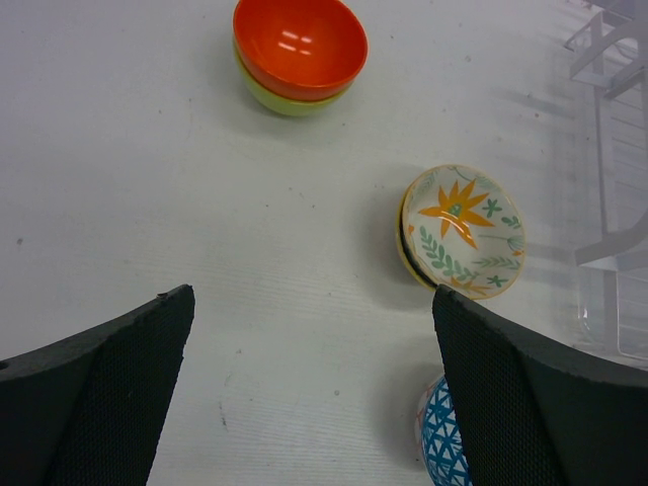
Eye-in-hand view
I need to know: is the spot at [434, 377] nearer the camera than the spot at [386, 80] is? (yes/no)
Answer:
yes
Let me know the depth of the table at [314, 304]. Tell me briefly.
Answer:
Maybe 35.5 cm.
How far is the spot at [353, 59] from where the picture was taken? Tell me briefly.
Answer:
About 34.4 cm from the camera.
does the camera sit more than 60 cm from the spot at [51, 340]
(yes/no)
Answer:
no
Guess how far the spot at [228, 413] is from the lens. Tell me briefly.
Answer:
It's 31.8 cm away.
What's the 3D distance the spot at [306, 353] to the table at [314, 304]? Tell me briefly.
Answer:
Approximately 4.4 cm.
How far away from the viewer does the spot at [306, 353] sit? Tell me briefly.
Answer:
Estimated at 34.4 cm.
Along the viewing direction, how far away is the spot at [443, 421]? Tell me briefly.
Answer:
The spot at [443, 421] sits about 30.0 cm away.
